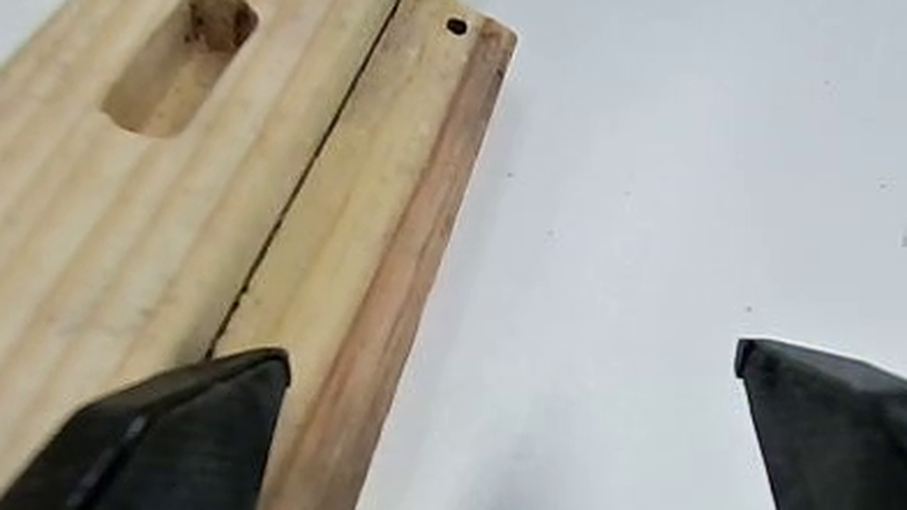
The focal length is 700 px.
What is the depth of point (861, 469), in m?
0.070
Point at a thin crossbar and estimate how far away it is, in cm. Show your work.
Position in the image: (372, 255)
Edge pixels: (265, 257), (420, 311)
Size in the image = √((420 - 265)² + (311 - 257)²) = 164 px
Physical size ≈ 2.7 cm
Depth = focal length × physical size / size in the image = 700 × 2.7 / 164 = 11.5 cm
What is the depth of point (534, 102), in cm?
18.0
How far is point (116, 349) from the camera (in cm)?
9.6
